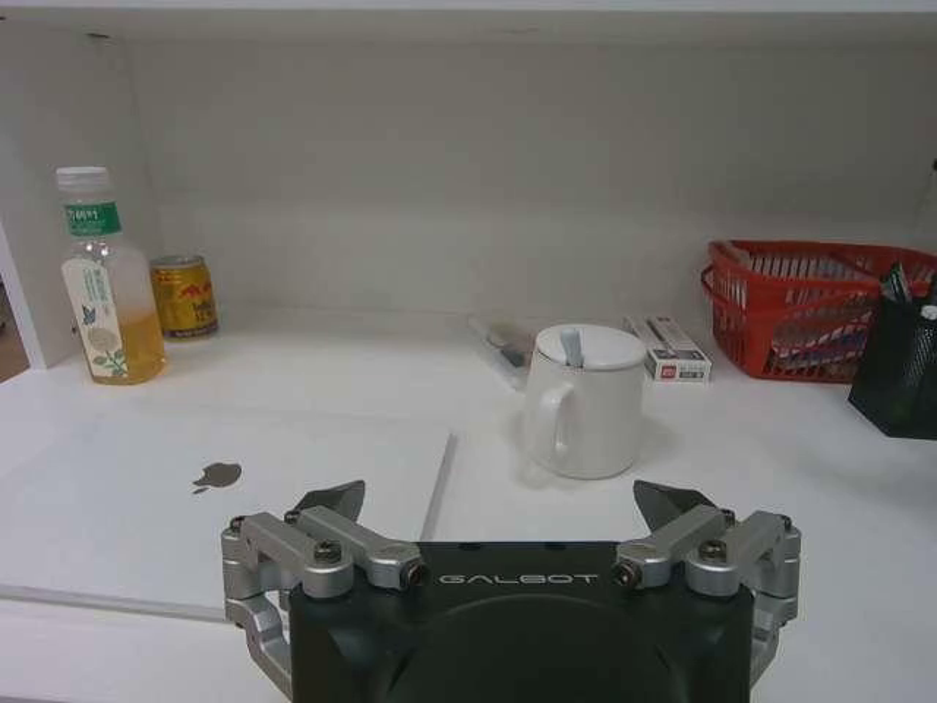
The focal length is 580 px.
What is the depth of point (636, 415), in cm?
43.7
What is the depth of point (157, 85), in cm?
70.2
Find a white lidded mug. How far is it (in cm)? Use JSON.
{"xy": [584, 400], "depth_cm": 41.4}
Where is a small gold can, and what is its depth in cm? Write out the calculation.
Location: (185, 298)
Opposite edges: (177, 257), (192, 338)
Apparent size = √((192 - 177)² + (338 - 257)²) = 82 px
Physical size ≈ 9.4 cm
Distance from the camera = focal length × physical size / apparent size = 580 × 9.4 / 82 = 66.5 cm
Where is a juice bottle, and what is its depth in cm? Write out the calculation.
Location: (101, 277)
Opposite edges: (84, 167), (129, 384)
Apparent size = √((129 - 84)² + (384 - 167)²) = 222 px
Physical size ≈ 20.3 cm
Distance from the camera = focal length × physical size / apparent size = 580 × 20.3 / 222 = 53.0 cm
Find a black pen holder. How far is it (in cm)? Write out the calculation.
Location: (901, 368)
Opposite edges: (893, 302), (893, 435)
Apparent size = 435 - 302 = 133 px
Physical size ≈ 11.8 cm
Distance from the camera = focal length × physical size / apparent size = 580 × 11.8 / 133 = 51.5 cm
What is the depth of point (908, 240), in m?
0.69
